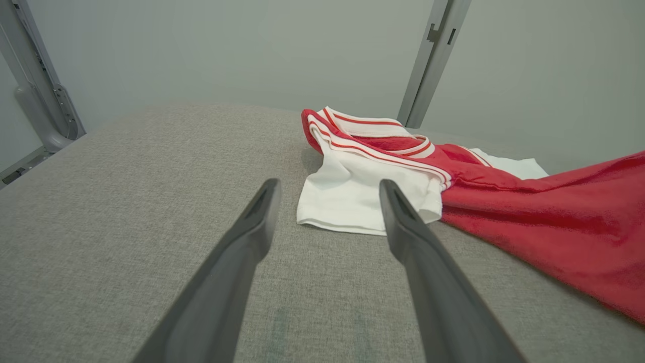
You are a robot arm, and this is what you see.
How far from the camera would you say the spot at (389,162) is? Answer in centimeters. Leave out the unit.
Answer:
23.7
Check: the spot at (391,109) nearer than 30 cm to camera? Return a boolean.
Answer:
False
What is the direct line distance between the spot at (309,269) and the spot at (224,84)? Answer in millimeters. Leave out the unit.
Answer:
636
